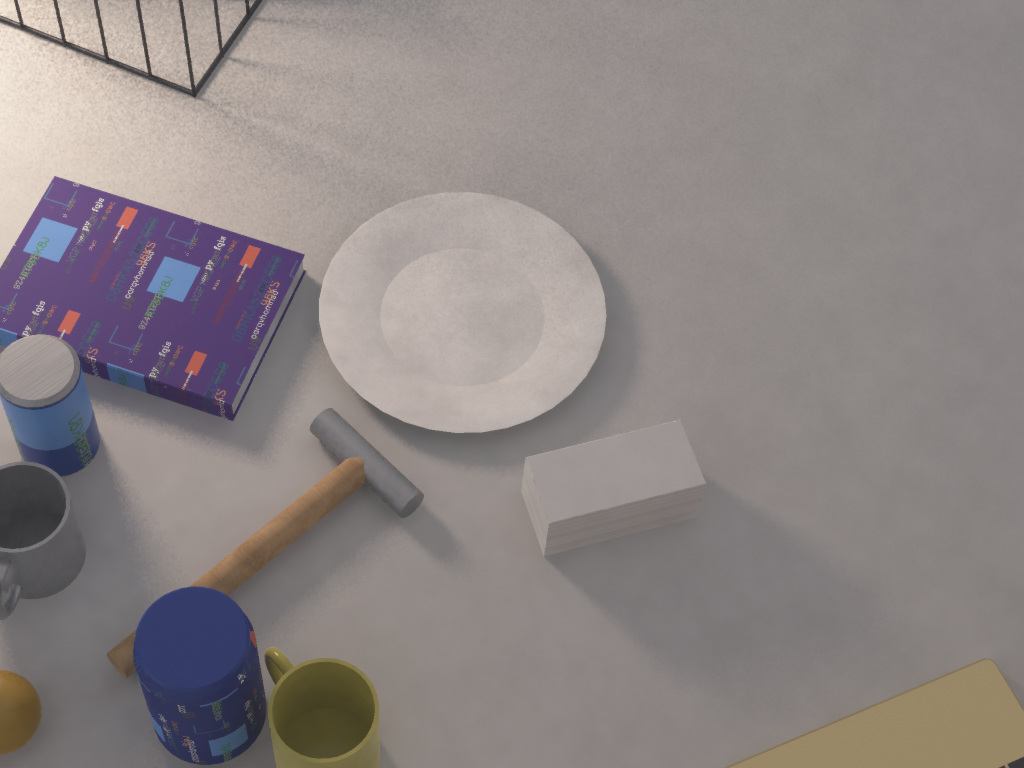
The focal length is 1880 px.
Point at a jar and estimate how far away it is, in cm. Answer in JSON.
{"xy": [200, 675], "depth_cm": 130.6}
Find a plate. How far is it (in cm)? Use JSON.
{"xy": [462, 312], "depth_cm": 164.2}
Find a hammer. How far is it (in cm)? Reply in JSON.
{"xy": [304, 513], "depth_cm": 151.1}
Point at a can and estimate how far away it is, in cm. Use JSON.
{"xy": [48, 404], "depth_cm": 144.3}
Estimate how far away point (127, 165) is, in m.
1.710
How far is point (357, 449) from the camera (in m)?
1.541
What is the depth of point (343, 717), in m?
1.446
